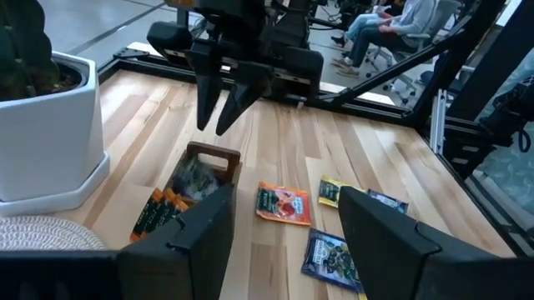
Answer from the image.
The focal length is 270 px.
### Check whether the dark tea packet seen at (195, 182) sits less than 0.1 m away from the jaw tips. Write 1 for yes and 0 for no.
0

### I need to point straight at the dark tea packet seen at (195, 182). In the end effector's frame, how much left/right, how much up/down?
left: 0.100 m, down: 0.093 m

